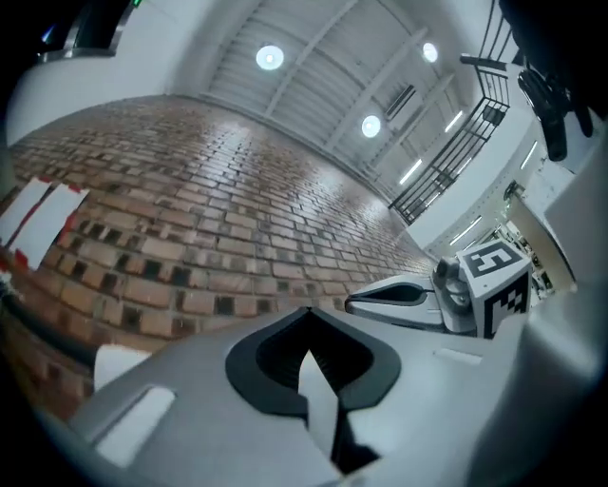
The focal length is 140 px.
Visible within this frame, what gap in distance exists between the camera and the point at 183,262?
283 mm

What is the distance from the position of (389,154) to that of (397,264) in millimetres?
3930

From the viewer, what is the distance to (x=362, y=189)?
2.52 metres

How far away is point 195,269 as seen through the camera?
11.42 inches

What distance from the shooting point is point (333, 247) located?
68.5 centimetres

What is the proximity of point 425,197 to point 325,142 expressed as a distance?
2739 mm

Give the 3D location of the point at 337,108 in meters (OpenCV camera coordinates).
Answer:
(0.730, -3.046, 2.581)

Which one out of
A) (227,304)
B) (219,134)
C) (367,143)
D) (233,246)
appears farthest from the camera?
(367,143)

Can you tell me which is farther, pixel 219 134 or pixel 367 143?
pixel 367 143

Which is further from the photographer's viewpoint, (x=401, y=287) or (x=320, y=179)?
(x=320, y=179)

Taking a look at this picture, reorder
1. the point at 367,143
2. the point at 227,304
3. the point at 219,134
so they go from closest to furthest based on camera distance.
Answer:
1. the point at 227,304
2. the point at 219,134
3. the point at 367,143

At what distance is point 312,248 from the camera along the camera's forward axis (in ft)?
1.92

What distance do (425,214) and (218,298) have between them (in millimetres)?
3388

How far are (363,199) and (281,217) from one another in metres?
1.72

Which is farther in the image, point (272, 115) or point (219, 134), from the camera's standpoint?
point (272, 115)

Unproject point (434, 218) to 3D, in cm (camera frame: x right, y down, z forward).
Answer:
(250.3, -43.8, 222.9)

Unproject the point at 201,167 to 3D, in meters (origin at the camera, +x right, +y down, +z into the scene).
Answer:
(-0.472, -0.331, 0.526)

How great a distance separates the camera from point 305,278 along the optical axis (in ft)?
1.53

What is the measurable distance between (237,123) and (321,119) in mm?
2297

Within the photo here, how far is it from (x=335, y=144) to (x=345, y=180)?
182.0 centimetres

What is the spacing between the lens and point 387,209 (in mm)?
2745

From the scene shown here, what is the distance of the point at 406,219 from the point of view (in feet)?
9.77

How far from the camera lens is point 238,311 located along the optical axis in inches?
11.50
